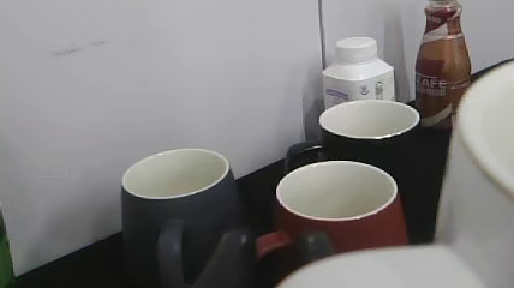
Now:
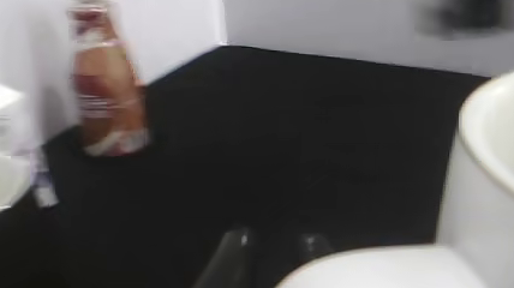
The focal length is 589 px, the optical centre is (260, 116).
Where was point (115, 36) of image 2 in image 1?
[460, 31]
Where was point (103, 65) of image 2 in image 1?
[446, 53]
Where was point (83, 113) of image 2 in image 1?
[422, 90]
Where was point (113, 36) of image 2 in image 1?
[458, 31]
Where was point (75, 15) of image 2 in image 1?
[433, 12]
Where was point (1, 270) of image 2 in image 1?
[399, 173]
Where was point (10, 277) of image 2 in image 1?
[403, 180]
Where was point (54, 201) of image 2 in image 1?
hidden
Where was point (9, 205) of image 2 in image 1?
[409, 130]
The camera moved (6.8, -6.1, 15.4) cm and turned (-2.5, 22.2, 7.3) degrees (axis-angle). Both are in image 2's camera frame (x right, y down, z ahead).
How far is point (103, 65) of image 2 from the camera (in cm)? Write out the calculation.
Match in image 1: (446, 53)
Lens distortion: small
With the camera's turn undone = (446, 53) rotated by (2.5, -22.2, -7.3) degrees = (202, 22)
Disparity in x = 202 - 103 = 99 px
Pixels from centre = 202 - 260 = -58 px
Depth = (focal length × move right - pixels from centre × move ahead) / disparity = (589 × 6.8 - (-58) × 15.4) / 99 = (4005.2 - (-893.2)) / 99 = 4898.4 / 99 = 49.5 cm
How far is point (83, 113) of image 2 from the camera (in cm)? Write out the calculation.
Match in image 1: (422, 90)
Lens distortion: small
With the camera's turn undone = (422, 90) rotated by (2.5, -22.2, -7.3) degrees = (184, 60)
Disparity in x = 184 - 83 = 101 px
Pixels from centre = 184 - 260 = -76 px
Depth = (focal length × move right - pixels from centre × move ahead) / disparity = (589 × 6.8 - (-76) × 15.4) / 101 = (4005.2 - (-1170.4)) / 101 = 5175.6 / 101 = 51.2 cm
